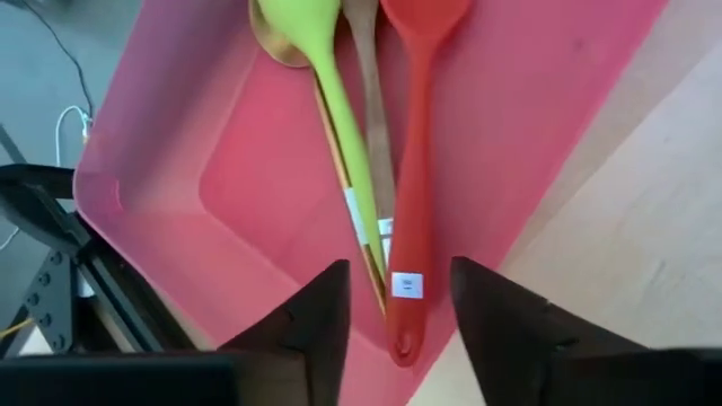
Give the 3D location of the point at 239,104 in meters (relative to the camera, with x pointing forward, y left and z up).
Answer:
(0.222, 0.076, 0.063)

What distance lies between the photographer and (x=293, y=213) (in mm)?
208

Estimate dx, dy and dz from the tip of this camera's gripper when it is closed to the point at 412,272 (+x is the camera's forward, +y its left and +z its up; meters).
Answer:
(0.044, -0.010, -0.008)

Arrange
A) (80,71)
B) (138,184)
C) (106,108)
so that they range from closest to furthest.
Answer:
(106,108), (138,184), (80,71)

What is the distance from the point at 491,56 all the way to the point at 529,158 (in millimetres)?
51

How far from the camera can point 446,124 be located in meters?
0.18

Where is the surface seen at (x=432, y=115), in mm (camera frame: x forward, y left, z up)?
(181, -34, 45)

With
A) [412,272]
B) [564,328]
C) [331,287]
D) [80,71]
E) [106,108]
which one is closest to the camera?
[564,328]

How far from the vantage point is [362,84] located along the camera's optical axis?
183 millimetres

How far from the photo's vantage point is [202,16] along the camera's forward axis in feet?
0.61

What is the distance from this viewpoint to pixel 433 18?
162 mm

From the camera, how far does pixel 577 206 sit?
0.16 metres

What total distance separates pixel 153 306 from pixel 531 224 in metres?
0.24

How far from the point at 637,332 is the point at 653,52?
115mm

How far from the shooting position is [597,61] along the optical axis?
15.5cm

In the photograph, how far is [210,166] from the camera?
0.746 feet

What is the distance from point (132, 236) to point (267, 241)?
68 mm

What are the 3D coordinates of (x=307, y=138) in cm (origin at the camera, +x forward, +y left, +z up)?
(20.6, 3.2, 3.9)

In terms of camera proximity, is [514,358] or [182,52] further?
[182,52]

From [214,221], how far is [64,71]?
2.04m

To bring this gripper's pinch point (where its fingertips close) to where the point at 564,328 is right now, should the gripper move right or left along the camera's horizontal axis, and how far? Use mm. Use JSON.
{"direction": "right", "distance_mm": 25}

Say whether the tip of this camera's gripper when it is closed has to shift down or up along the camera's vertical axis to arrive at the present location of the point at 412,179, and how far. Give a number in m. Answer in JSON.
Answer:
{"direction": "up", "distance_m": 0.031}

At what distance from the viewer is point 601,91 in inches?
6.08

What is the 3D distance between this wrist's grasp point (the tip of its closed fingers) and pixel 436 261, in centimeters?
7.4

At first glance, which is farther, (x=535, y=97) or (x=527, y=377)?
(x=535, y=97)

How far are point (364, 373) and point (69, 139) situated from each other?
2029mm
